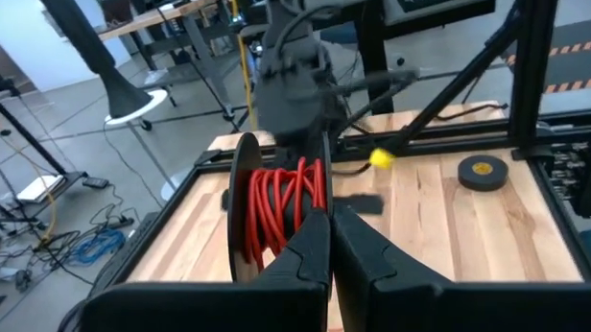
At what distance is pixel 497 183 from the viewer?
1.646 ft

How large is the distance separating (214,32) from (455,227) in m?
3.225

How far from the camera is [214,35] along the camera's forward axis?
316.9cm

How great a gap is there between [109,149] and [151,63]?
3.472 feet

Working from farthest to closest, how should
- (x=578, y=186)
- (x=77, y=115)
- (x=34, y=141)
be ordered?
(x=77, y=115) → (x=34, y=141) → (x=578, y=186)

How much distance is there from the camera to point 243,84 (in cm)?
329.9

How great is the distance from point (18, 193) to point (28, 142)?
425 mm

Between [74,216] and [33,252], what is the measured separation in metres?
0.332

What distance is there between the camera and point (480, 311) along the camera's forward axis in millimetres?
35

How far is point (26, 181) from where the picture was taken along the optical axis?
105.62 inches

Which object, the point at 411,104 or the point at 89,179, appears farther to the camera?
the point at 89,179

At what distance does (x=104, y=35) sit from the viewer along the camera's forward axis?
2633 millimetres

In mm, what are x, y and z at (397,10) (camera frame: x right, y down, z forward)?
(299, -456, 902)

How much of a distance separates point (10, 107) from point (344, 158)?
3108mm

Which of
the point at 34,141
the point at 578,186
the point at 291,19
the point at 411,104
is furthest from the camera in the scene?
the point at 34,141

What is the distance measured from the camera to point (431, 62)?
2.586 metres

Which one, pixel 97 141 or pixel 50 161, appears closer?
pixel 50 161

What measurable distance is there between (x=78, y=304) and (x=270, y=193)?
6.777 feet

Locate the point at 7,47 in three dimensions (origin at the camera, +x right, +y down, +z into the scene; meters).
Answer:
(-4.074, -1.675, 4.432)

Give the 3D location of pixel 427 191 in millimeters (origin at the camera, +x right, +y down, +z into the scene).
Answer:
(236, 46, 551)

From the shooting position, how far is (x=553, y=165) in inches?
20.65

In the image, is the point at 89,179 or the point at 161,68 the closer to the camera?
the point at 89,179

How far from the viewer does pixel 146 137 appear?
317.4cm
